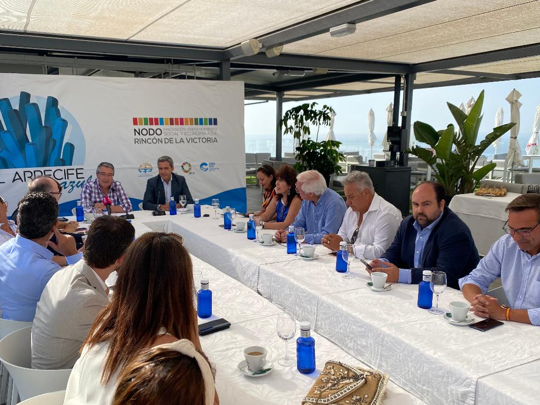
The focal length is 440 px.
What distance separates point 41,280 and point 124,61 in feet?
18.4

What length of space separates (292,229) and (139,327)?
2.14 m

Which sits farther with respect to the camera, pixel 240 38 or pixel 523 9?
pixel 240 38

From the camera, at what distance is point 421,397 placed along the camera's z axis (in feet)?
6.00

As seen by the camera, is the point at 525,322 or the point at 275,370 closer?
the point at 275,370

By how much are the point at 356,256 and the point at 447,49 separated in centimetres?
463

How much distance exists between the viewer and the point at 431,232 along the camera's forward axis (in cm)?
288

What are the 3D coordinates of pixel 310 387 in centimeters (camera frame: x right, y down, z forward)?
(14, 64, 152)

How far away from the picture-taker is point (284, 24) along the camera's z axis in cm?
489

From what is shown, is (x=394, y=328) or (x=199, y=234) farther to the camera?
(x=199, y=234)

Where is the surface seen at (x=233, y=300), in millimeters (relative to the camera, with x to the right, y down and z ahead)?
(-199, 535, 2380)

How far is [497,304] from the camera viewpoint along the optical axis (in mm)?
2062

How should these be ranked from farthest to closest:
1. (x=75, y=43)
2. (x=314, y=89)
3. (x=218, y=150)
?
(x=314, y=89), (x=218, y=150), (x=75, y=43)

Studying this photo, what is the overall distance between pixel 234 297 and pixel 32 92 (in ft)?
14.9

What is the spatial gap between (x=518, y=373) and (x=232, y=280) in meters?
1.59

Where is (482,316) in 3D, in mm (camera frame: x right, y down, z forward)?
(999, 534, 2081)

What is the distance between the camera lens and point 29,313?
2.14 m

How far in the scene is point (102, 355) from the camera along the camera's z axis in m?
1.21

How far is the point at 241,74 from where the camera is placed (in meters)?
10.2

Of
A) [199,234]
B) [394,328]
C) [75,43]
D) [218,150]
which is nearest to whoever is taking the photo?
[394,328]

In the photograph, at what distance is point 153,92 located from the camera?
20.4ft

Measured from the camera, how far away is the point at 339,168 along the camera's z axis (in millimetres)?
9330

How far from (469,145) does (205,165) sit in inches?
162
